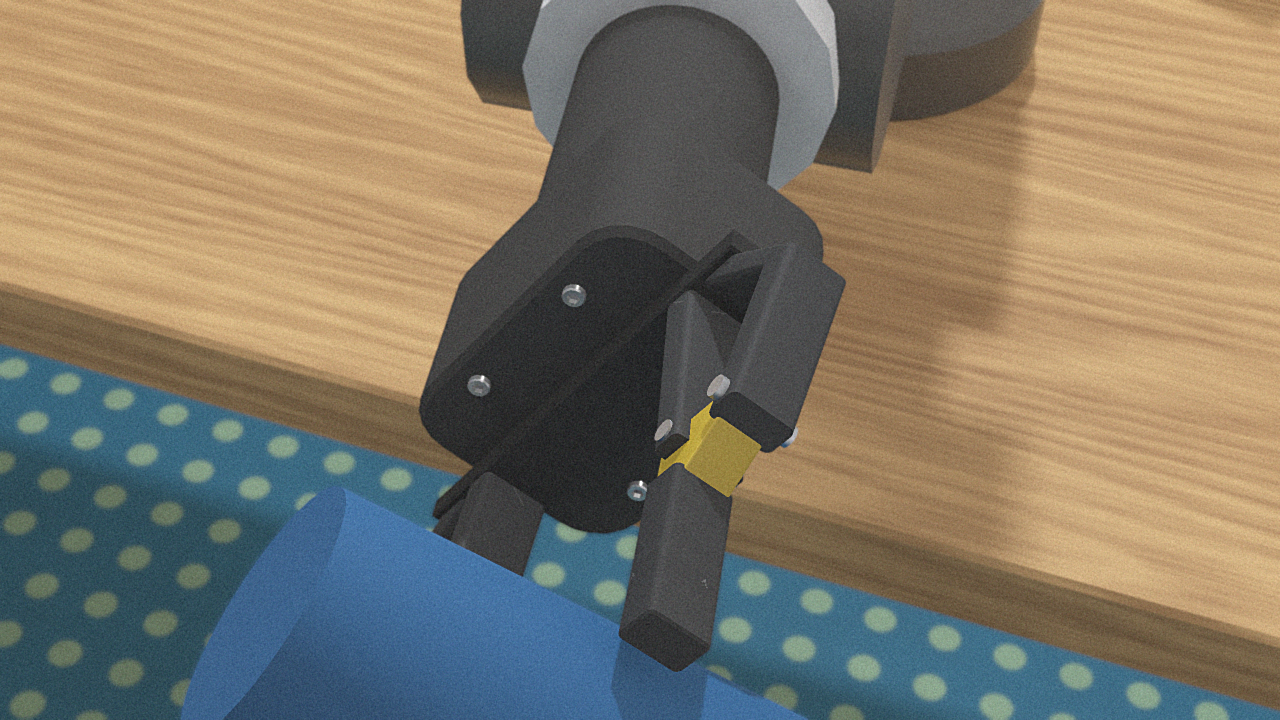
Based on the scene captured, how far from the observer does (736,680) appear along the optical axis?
1.714 meters

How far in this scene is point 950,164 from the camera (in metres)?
0.705

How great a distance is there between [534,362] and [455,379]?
0.061ft

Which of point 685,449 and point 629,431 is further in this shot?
point 629,431

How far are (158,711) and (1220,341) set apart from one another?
1.213 meters

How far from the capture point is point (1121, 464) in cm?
59.8

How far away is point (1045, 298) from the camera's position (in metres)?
0.653

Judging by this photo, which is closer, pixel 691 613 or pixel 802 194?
pixel 691 613

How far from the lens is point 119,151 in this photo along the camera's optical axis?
2.259 feet

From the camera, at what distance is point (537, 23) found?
19.87 inches

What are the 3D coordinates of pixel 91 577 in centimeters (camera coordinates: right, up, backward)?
(-48.3, -19.2, -176.6)

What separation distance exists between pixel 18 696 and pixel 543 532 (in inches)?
18.69

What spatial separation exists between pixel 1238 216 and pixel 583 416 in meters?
0.354

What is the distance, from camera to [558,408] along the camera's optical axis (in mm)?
419

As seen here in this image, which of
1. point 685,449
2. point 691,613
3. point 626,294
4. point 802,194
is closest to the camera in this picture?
point 691,613

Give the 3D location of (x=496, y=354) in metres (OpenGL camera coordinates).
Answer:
(-0.030, 0.001, -0.419)

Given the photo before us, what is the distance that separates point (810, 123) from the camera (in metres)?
0.513

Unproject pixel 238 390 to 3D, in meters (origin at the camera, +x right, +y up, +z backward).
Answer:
(-0.126, -0.010, -0.628)

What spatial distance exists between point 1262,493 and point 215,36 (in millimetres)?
406

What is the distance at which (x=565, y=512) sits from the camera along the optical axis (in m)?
0.447

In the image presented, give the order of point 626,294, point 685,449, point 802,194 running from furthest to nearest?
point 802,194, point 626,294, point 685,449

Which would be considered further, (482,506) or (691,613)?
(482,506)

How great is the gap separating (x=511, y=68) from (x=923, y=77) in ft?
0.687
